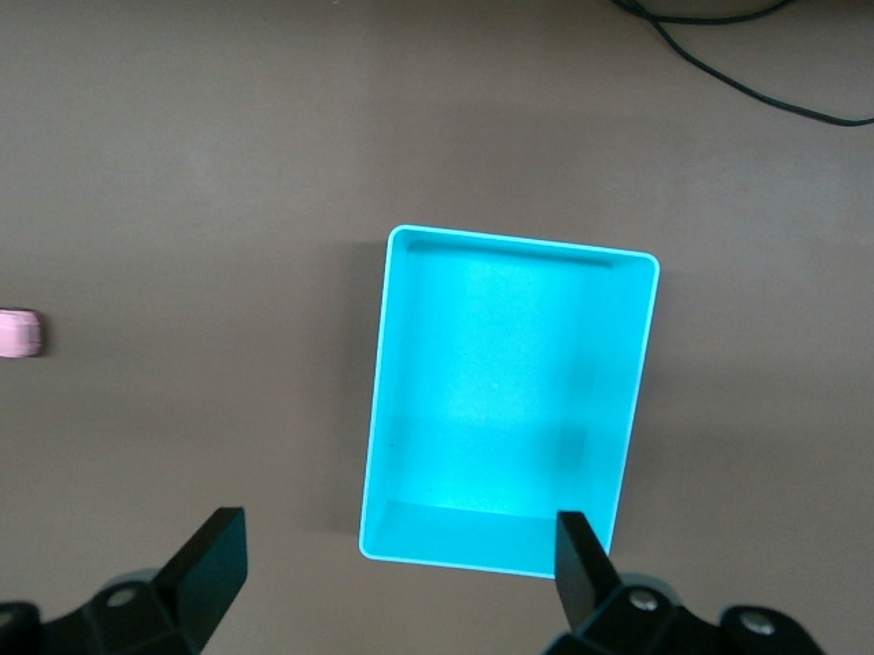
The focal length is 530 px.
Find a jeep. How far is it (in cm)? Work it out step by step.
Pixel: (18, 333)
Endpoints: (23, 309), (23, 358)
Apparent span = 358 - 309 = 49 px
Actual span: about 5.5 cm
Distance from the camera = focal length * actual span / apparent span = 530 * 5.5 / 49 = 59.5 cm
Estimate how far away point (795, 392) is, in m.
0.59
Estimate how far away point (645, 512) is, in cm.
60.9
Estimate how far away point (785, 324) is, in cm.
57.8
